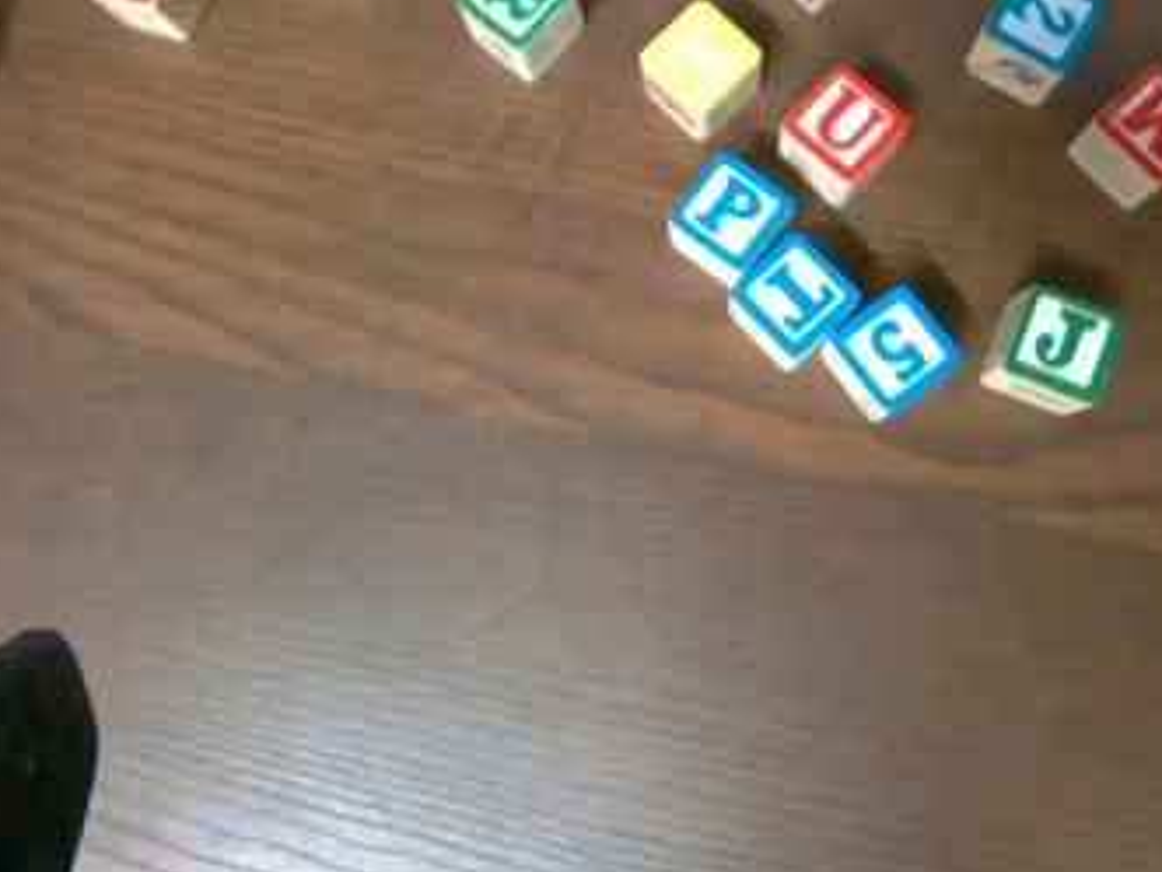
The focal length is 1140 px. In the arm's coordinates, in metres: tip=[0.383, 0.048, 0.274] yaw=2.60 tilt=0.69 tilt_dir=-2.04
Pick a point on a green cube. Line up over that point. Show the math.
Green cube: pixel (1051, 355)
Going straight down, the gripper lands at: (690, 617)
Gap right in the picture ≈ 0.111 m
Gap up in the picture ≈ 0.079 m
Picture right, in the arm's axes = (cos(yaw), sin(yaw)) = (cos(2.60), sin(2.60)) = (-0.857, 0.516)
Picture up, in the arm's axes = (-sin(yaw), cos(yaw)) = (-0.516, -0.857)
Move = gap right · picture right + gap up · picture up = 0.111 · (-0.857, 0.516) + 0.079 · (-0.516, -0.857) = (-0.136, -0.010) m
Target = tip + move = (0.383, 0.048) + (-0.136, -0.010) = (0.247, 0.038) m
Distance to move = √((-0.136)² + (-0.010)²) = 0.136 m
Lined up before the move (within 0.02 m)? 0.136 ≥ 0.02, so no
